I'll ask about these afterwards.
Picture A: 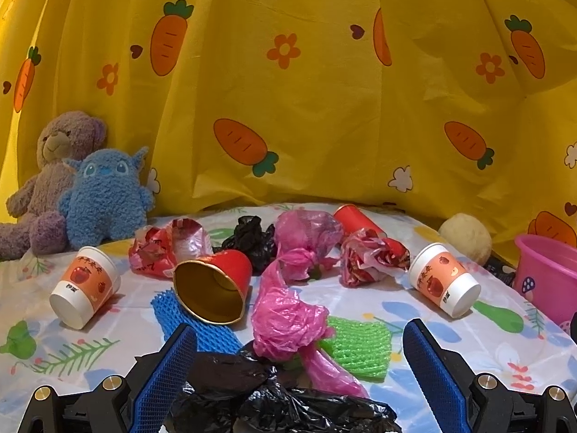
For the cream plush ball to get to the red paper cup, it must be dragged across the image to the left.
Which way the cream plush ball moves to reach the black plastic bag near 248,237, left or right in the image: left.
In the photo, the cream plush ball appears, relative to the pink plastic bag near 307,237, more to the right.
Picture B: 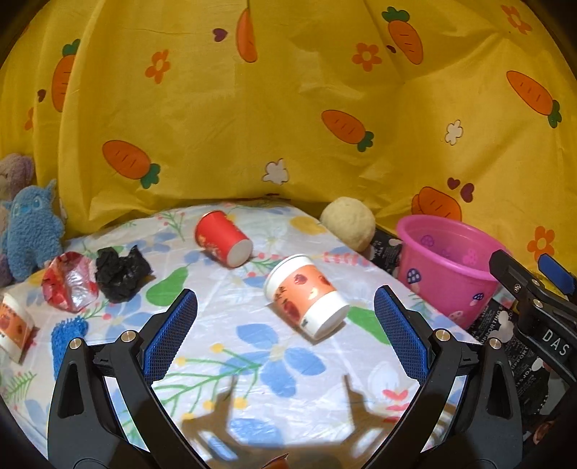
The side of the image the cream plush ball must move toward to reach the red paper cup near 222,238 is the left.
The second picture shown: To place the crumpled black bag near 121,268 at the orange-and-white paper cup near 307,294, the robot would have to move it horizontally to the right in the image.
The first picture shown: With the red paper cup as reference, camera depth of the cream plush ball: farther.
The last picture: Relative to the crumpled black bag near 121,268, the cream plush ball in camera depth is farther.
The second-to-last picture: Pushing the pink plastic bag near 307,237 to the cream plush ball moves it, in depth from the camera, farther
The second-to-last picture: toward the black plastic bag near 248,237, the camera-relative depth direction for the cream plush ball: closer
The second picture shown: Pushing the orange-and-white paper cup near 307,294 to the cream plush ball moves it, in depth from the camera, farther
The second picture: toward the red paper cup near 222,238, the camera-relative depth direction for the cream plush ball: closer
